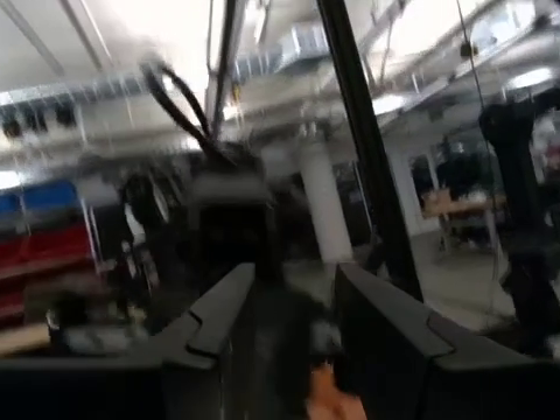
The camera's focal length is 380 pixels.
Prompt: Please determine how far apart pixel (85, 149) and pixel (467, 186) are. Use feet. Leave out the unit.
Response: 15.5

Prompt: Estimate how far pixel (548, 245) lies from pixel (153, 21) in the physical scene. Use feet. Leave out the unit.
Response: 11.2

Prompt: I'd like to know which is nearer the camera: pixel (548, 245) or pixel (85, 149).
Response: pixel (548, 245)

Prompt: What's the z-distance of pixel (348, 172) from the camera in feet? Leave out the unit.
Response: 18.1

Prompt: What's the spatial distance between pixel (348, 172) and pixel (7, 72) in feet? Leave out the unit.
Response: 13.8

